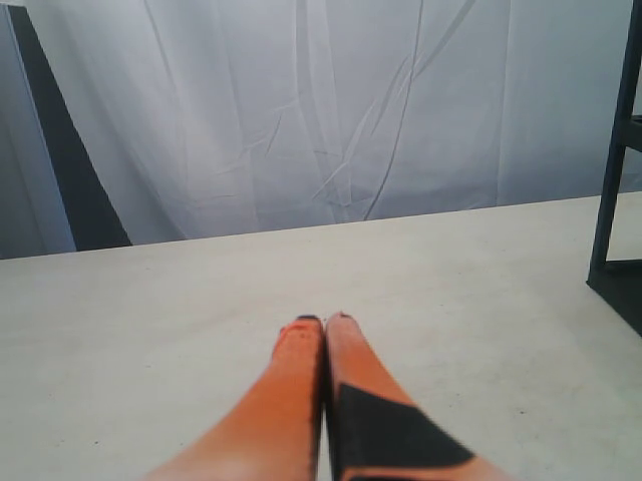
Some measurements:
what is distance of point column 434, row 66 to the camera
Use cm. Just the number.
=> 70.2
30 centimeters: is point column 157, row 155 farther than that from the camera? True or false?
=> True
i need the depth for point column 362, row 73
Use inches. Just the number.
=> 27.5
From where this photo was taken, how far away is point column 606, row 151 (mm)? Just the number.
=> 770
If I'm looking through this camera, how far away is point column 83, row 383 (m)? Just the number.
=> 0.444
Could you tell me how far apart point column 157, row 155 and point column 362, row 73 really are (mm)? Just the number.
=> 322
